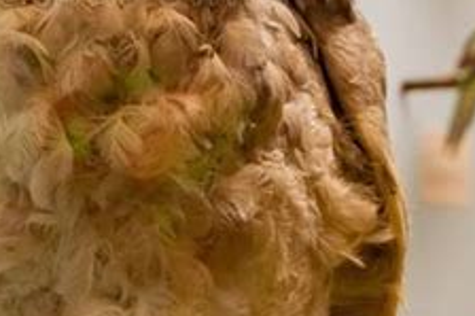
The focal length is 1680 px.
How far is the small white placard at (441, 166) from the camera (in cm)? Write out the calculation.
Endpoints: (440, 135), (440, 206)
Actual size: about 8.2 cm
Apparent size = 206 - 135 = 71 px
Depth = focal length * actual size / apparent size = 1680 * 8.2 / 71 = 194.0 cm
